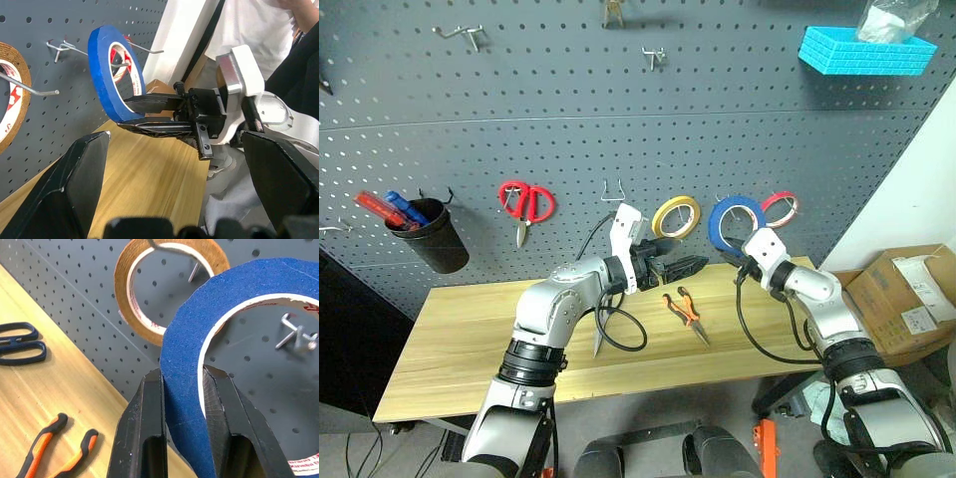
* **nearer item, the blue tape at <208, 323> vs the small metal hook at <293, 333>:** the blue tape
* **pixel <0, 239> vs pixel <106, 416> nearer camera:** pixel <106, 416>
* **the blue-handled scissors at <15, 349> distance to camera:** 320 millimeters
